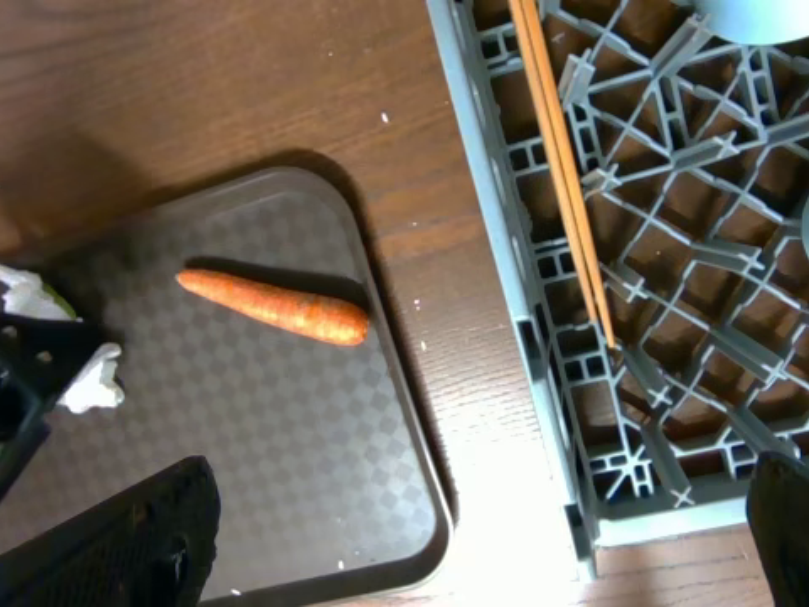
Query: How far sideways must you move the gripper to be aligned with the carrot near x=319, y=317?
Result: My estimate is 9.8 cm to the left.
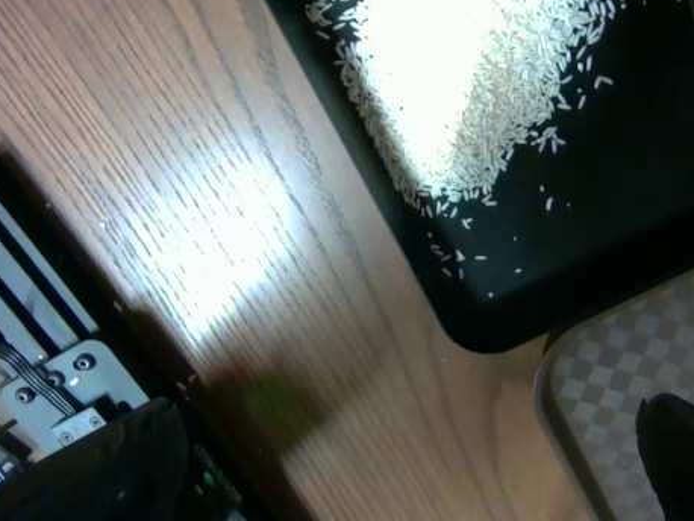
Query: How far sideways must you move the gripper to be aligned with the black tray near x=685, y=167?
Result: My estimate is 14.3 cm to the right.
